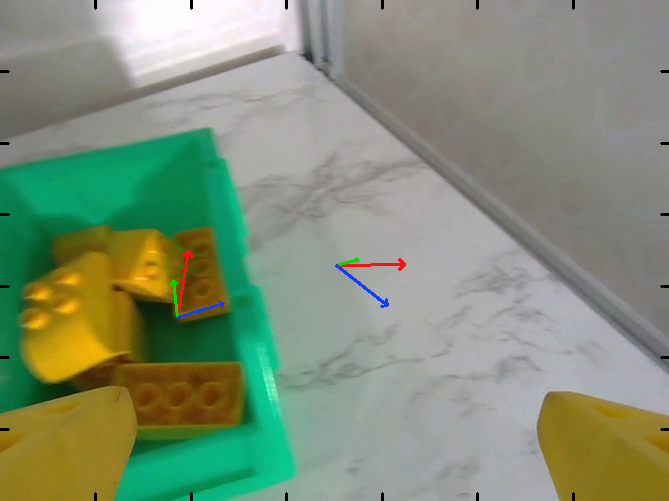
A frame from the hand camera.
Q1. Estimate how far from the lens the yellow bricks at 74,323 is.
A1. 18.5 centimetres

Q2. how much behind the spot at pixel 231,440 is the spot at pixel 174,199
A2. 9.2 centimetres

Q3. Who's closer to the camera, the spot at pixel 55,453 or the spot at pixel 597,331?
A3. The spot at pixel 55,453

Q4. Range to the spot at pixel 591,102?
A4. 24.8 centimetres

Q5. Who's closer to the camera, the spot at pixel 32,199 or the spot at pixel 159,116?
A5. The spot at pixel 32,199

